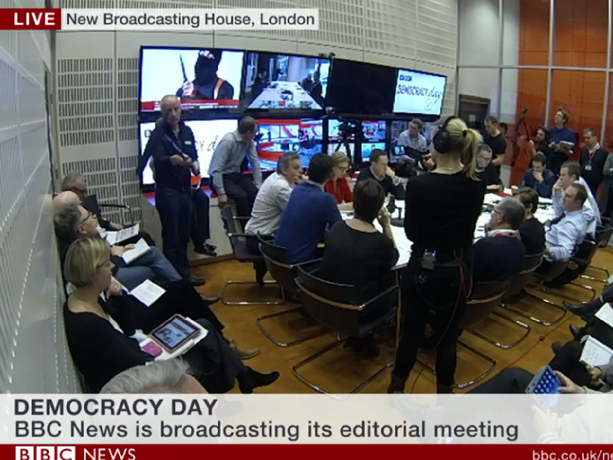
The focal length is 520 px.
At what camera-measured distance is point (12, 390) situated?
80 cm

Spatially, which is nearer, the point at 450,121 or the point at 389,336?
the point at 450,121

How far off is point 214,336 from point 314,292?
0.78 metres

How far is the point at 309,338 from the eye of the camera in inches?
171

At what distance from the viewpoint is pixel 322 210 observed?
4.14 meters

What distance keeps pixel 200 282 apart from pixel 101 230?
1589mm

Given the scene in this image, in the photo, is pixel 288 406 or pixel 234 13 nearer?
pixel 288 406

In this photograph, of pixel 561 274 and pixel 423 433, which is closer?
pixel 423 433

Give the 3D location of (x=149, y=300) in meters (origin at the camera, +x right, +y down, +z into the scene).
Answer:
(-1.01, 0.45, 3.36)

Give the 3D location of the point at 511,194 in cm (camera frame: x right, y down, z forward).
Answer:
(226, -39, 576)

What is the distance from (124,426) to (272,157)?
5.22 metres

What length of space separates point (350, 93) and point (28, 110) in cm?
581

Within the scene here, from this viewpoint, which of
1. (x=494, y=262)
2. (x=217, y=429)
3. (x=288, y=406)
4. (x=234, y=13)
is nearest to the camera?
(x=217, y=429)

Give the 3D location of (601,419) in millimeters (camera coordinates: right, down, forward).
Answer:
(1100, 703, 1939)

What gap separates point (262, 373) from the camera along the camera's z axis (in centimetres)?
379

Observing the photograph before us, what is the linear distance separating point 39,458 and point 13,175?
0.56m

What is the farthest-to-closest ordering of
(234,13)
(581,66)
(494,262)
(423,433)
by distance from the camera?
1. (581,66)
2. (234,13)
3. (494,262)
4. (423,433)

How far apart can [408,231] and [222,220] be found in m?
2.82

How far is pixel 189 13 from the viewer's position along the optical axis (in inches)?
219

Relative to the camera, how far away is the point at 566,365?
2.97 m

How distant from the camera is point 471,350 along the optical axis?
422 cm

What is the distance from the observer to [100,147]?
529cm

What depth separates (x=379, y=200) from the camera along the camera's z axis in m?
3.40
